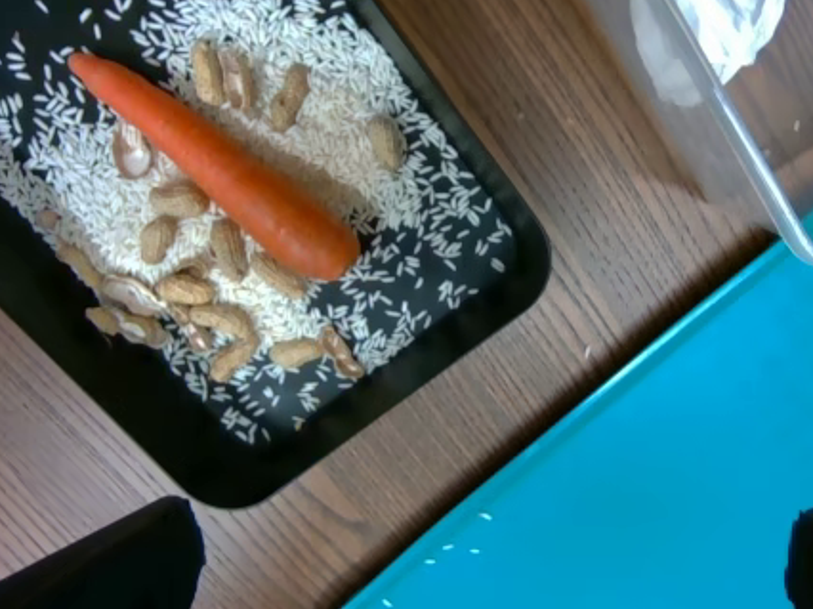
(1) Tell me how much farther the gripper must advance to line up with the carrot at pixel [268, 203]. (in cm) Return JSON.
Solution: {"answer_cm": 16.9}
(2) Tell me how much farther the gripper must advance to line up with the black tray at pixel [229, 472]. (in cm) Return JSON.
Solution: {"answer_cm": 15.2}
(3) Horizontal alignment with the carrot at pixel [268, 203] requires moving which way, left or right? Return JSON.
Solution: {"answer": "left"}
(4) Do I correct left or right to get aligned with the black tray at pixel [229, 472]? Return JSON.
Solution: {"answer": "left"}
